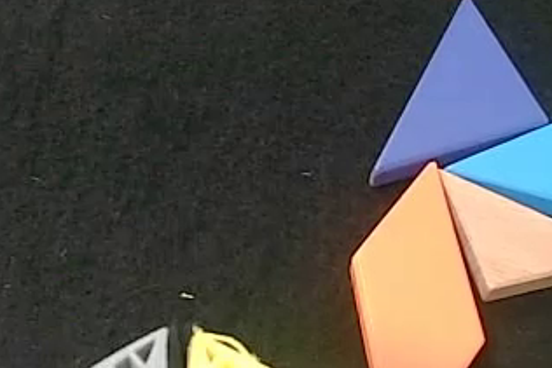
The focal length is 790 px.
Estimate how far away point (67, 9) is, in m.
0.238
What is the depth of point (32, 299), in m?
0.192
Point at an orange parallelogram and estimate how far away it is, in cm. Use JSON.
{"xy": [418, 307], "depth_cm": 17.2}
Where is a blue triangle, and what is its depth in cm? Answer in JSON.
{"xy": [540, 159], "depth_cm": 18.9}
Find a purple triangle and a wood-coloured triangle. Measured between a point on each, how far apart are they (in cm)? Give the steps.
Purple triangle: pixel (463, 91), depth ≈ 20.2 cm
Wood-coloured triangle: pixel (521, 246), depth ≈ 17.9 cm
Offset in the image plane ≈ 3.9 cm
Depth offset = 20.2 − 17.9 = 2.3 cm
Total distance = √(offset in the image plane² + depth offset²) = √(3.9² + 2.3²) = 4.5 cm
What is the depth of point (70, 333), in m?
0.186
